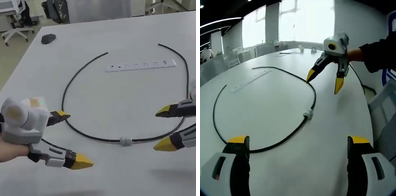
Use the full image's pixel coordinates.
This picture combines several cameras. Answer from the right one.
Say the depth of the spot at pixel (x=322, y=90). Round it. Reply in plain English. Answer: The spot at pixel (x=322, y=90) has a depth from the camera of 36 cm.
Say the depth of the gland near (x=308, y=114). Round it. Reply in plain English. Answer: The gland near (x=308, y=114) has a depth from the camera of 23 cm.
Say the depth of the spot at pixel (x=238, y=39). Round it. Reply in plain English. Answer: The spot at pixel (x=238, y=39) has a depth from the camera of 291 cm.
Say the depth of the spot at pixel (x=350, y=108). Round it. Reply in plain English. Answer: The spot at pixel (x=350, y=108) has a depth from the camera of 27 cm.
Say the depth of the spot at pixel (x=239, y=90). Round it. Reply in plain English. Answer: The spot at pixel (x=239, y=90) has a depth from the camera of 35 cm.
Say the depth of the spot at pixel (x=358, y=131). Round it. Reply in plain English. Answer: The spot at pixel (x=358, y=131) has a depth from the camera of 19 cm.
